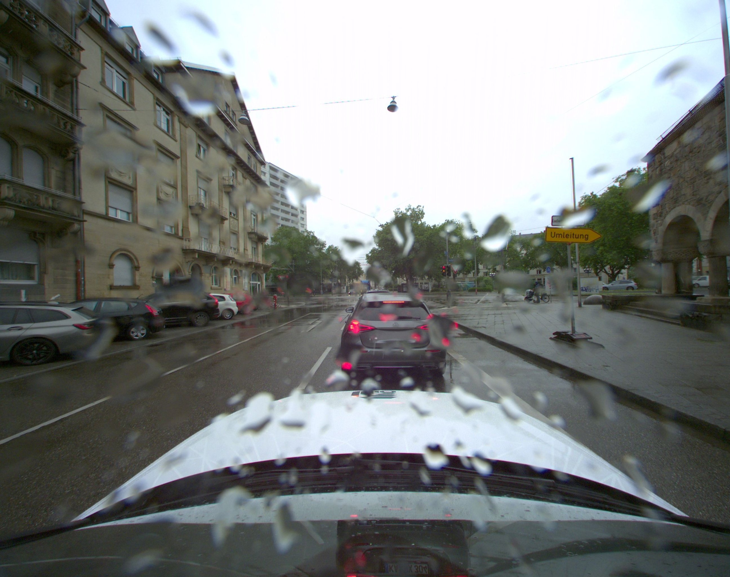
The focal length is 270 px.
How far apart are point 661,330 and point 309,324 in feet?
37.4

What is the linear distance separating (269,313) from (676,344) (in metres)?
20.0

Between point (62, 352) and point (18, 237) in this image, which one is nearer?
point (62, 352)

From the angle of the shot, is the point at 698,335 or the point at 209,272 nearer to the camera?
the point at 698,335

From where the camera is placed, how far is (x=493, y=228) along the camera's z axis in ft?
22.5

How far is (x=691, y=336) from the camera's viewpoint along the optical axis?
20.4ft

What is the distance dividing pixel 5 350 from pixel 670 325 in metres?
16.8

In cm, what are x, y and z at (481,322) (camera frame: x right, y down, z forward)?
(425, 134, 1042)

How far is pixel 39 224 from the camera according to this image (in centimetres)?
1174

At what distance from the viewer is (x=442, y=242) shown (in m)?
60.1

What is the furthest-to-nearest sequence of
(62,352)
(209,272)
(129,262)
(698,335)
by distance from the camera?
(209,272)
(129,262)
(62,352)
(698,335)

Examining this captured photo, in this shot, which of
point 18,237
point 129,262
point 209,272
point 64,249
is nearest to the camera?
point 18,237

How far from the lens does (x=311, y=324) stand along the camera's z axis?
12146mm

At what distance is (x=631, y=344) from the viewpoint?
19.2 feet

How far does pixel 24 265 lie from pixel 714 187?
2598 cm

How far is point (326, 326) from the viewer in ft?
37.1

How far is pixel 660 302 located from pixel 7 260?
25.5 metres

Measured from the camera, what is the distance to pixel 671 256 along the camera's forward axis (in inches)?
440

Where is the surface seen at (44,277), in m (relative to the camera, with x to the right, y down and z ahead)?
(-14.20, -0.42, 11.91)

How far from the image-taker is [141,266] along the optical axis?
16.9 meters

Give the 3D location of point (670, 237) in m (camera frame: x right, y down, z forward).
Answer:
(12.26, -1.98, 11.14)

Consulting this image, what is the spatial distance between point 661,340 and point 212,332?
1588 cm

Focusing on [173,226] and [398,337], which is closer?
[398,337]
